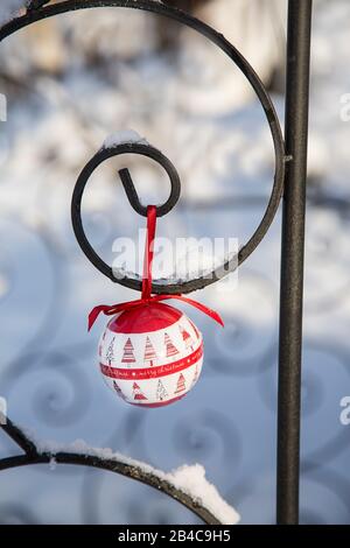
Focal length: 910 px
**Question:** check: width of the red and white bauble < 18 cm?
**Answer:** yes

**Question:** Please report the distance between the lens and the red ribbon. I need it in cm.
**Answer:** From where the picture was taken, the red ribbon is about 62.5 cm away.

